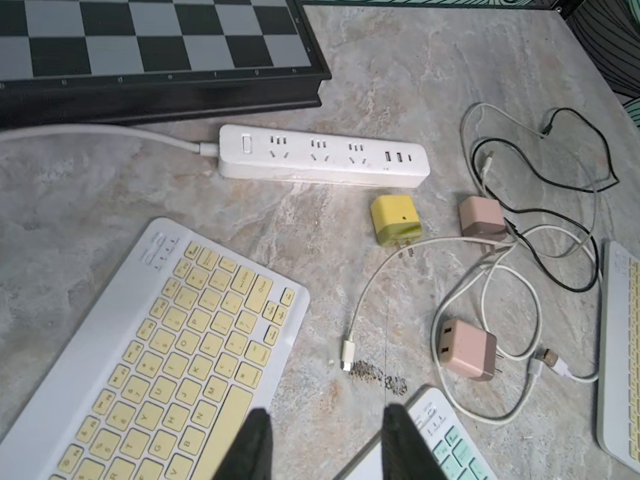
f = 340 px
- To decrease the gap between the white power strip near (259, 153) and the yellow charger near (396, 220) by moving only the white power strip near (259, 153), do I sweep it right or left in the image?
Options: left | right
- right
- In the camera view, does sliding the white power strip near (259, 153) away from the yellow charger near (396, 220) mean moving it right or left?
Options: right | left
- left
